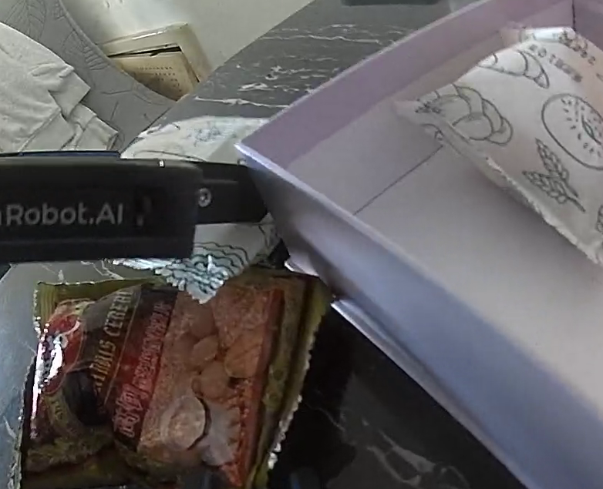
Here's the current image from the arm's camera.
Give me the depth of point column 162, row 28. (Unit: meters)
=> 0.890 m
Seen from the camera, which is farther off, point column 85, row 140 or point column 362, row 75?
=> point column 85, row 140
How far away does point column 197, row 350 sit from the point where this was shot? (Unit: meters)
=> 0.138 m
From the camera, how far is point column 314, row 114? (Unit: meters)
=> 0.158 m
